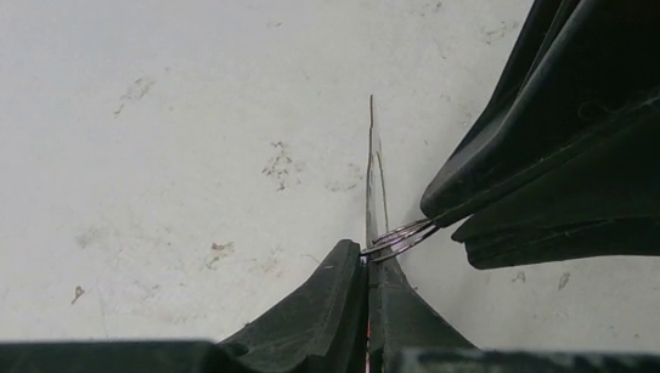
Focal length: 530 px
Operator: What's the distance from my viewpoint to pixel 86,32? Answer in inches. Tell me briefly.
Robot: 18.4 in or so.
Operator: For this image, determine the depth of pixel 365,290. Answer in inches. Tell me briefly.
Robot: It's roughly 4.7 in from the lens.
Operator: From the camera, how far is pixel 316,288? Answer in inches. Tell me briefly.
Robot: I'd estimate 4.1 in.
Operator: Which object, pixel 523,56 or pixel 631,39, has more distance to the camera? Tell me briefly.
Robot: Pixel 523,56 is more distant.
Operator: distance camera pixel 594,111
Answer in inches. Tell me briefly.
Robot: Its depth is about 3.1 in.
Operator: Pixel 626,50 — depth? Answer in inches. Tell me briefly.
Robot: Somewhere near 2.7 in.
Operator: Distance between pixel 86,32 and pixel 316,288 please
Answer in inches. Tell me briefly.
Robot: About 17.5 in.
